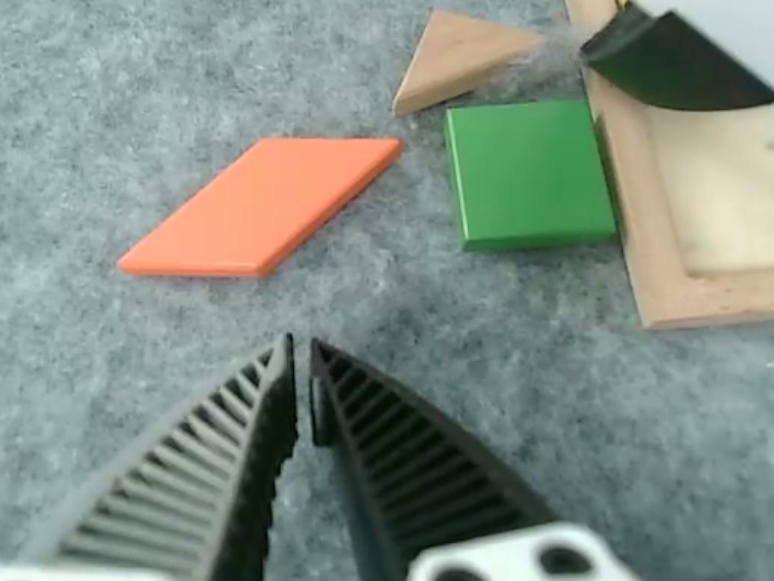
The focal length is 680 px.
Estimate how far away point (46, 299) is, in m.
0.159
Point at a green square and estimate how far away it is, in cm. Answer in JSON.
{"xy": [530, 172], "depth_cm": 15.4}
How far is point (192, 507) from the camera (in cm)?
8.5
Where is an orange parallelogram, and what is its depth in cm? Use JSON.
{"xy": [263, 204], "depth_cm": 15.7}
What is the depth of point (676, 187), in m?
0.157
